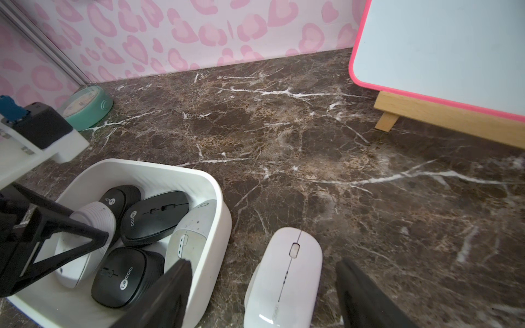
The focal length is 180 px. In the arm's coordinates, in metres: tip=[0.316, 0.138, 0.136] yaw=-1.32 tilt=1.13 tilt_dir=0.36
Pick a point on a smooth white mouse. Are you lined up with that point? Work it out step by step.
Smooth white mouse: at (281, 293)
Going straight down, the gripper lands at: (285, 290)
Gap right in the picture ≈ -0.004 m
Gap up in the picture ≈ -0.002 m
Picture right, in the arm's axes = (cos(yaw), sin(yaw)) = (cos(-1.32), sin(-1.32)) = (0.248, -0.969)
Picture up, in the arm's axes = (-sin(yaw), cos(yaw)) = (0.969, 0.248)
Move = gap right · picture right + gap up · picture up = -0.004 · (0.248, -0.969) + (-0.002) · (0.969, 0.248) = (-0.003, 0.003) m
Target = tip + move = (0.316, 0.138) + (-0.003, 0.003) = (0.313, 0.141) m
Length of the move = √((-0.003)² + 0.003²) = 0.004 m
Lined up (within 0.02 m)? 0.004 < 0.02, so yes
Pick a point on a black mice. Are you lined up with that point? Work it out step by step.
Black mice: at (152, 217)
Going straight down, the gripper lands at: (285, 290)
Gap right in the picture ≈ -0.170 m
Gap up in the picture ≈ 0.078 m
Picture right, in the arm's axes = (cos(yaw), sin(yaw)) = (cos(-1.32), sin(-1.32)) = (0.248, -0.969)
Picture up, in the arm's axes = (-sin(yaw), cos(yaw)) = (0.969, 0.248)
Move = gap right · picture right + gap up · picture up = -0.170 · (0.248, -0.969) + 0.078 · (0.969, 0.248) = (0.033, 0.184) m
Target = tip + move = (0.316, 0.138) + (0.033, 0.184) = (0.349, 0.322) m
Length of the move = √(0.033² + 0.184²) = 0.187 m
Lined up (within 0.02 m)? 0.187 ≥ 0.02, so no
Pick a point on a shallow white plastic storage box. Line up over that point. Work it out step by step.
Shallow white plastic storage box: at (55, 305)
Going straight down, the gripper lands at: (285, 290)
Gap right in the picture ≈ -0.242 m
Gap up in the picture ≈ -0.011 m
Picture right, in the arm's axes = (cos(yaw), sin(yaw)) = (cos(-1.32), sin(-1.32)) = (0.248, -0.969)
Picture up, in the arm's axes = (-sin(yaw), cos(yaw)) = (0.969, 0.248)
Move = gap right · picture right + gap up · picture up = -0.242 · (0.248, -0.969) + (-0.011) · (0.969, 0.248) = (-0.071, 0.232) m
Target = tip + move = (0.316, 0.138) + (-0.071, 0.232) = (0.245, 0.370) m
Length of the move = √((-0.071)² + 0.232²) = 0.243 m
Lined up to begin with (within 0.02 m)? 0.243 ≥ 0.02, so no
